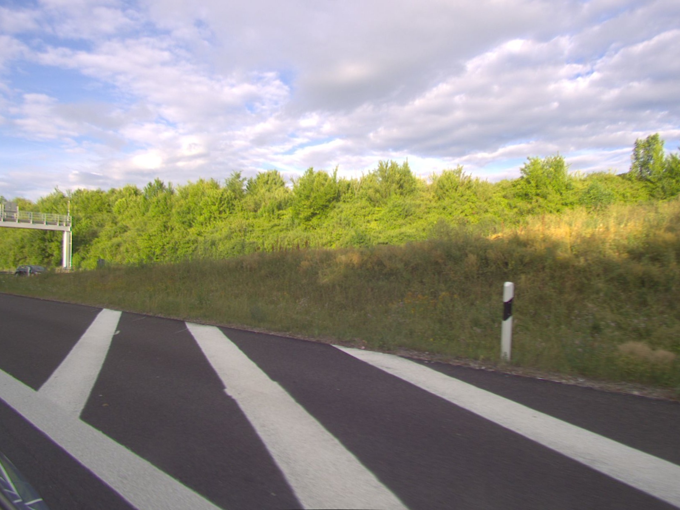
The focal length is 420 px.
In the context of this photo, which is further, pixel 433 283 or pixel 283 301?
pixel 283 301

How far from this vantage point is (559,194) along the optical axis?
47.4m

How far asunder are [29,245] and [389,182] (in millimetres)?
54780

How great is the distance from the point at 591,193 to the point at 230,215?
44.1m

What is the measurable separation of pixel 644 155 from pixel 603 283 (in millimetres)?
48111

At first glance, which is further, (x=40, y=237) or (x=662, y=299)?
(x=40, y=237)

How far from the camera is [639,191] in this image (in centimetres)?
4329

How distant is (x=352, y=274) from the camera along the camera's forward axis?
11.7 meters

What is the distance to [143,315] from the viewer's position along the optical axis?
10.7 metres

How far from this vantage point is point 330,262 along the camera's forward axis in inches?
518

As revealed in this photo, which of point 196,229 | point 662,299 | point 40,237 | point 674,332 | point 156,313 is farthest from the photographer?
point 40,237

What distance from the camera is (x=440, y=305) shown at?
8.81m

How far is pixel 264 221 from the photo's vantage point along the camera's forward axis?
5448cm

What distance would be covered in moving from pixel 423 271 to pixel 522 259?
231cm

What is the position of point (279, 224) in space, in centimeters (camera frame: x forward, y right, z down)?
(5301, -753, -368)

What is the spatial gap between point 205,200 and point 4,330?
53487 millimetres

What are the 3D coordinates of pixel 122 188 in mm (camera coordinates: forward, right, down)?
(78195, -40397, -12073)

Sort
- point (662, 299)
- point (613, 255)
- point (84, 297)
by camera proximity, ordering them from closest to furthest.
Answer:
point (662, 299), point (613, 255), point (84, 297)

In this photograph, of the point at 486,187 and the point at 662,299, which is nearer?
the point at 662,299

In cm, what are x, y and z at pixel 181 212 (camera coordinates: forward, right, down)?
(6149, -2306, -596)

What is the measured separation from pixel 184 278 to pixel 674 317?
15011mm

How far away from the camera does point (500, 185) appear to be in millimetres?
53193

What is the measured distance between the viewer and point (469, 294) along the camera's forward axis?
9.02m
